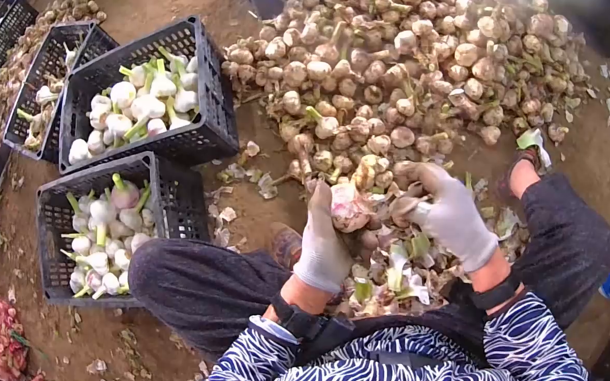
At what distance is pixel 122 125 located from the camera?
62.1 cm

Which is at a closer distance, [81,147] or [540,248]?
[540,248]

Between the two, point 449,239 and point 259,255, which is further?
point 259,255

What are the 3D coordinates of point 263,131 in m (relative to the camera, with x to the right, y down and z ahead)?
(-0.109, -0.151, 0.805)

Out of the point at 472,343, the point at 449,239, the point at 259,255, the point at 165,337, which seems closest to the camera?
the point at 449,239

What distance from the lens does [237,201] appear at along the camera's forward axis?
2.557 ft

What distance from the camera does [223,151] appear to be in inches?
30.19

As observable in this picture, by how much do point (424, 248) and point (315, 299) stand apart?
40.6 centimetres

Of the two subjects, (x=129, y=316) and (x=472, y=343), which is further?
(x=129, y=316)

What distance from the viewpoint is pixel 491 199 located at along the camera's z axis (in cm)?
70.4

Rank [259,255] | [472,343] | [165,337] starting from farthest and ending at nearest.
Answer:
[165,337] → [259,255] → [472,343]

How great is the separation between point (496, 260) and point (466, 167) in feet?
1.59

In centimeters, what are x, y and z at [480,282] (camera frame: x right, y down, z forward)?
(20.1, 11.1, 31.8)

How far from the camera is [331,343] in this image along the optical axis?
35.8cm

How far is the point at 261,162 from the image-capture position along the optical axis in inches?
30.90

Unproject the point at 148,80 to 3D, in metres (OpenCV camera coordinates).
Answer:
(-0.377, -0.253, 0.653)

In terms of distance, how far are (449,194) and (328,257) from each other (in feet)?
0.51

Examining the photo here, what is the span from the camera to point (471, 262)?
1.025 feet

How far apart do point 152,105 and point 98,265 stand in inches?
14.87

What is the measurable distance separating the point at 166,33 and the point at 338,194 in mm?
596

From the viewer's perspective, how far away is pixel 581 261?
0.982ft

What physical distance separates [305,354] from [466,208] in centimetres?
26.3

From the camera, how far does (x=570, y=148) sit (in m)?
0.70
